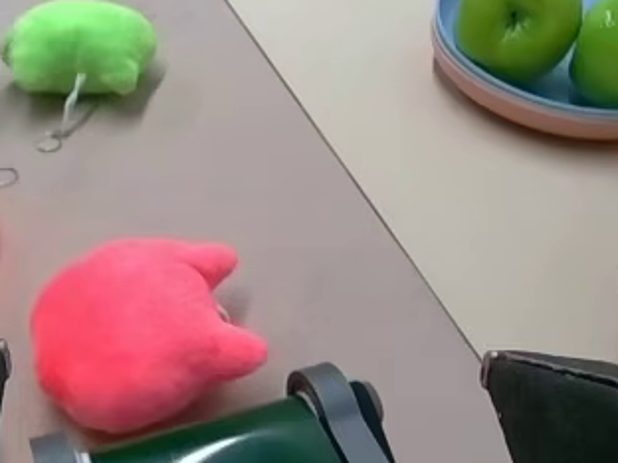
Which is further into the scene, the surface at (617, 315) or the surface at (254, 434)?
Answer:
surface at (617, 315)
Tell me whether the surface at (234, 216) is closer to the camera than the surface at (504, 95). Write 1 for yes and 0 for no.
Answer:
1
Looking at this photo, is the surface at (347, 361) or the surface at (539, 460) farther from where the picture was taken?
Answer:
surface at (347, 361)
How far from the camera would you say the surface at (161, 416) is in centimeters?
Answer:
30.8
What is the Euclidean distance between the surface at (617, 315) and the surface at (254, 434) in centimeters?
Answer:
22.4
Straight-line distance, the surface at (161, 416) to the surface at (347, 361) in centimeters?
Answer:
10.1
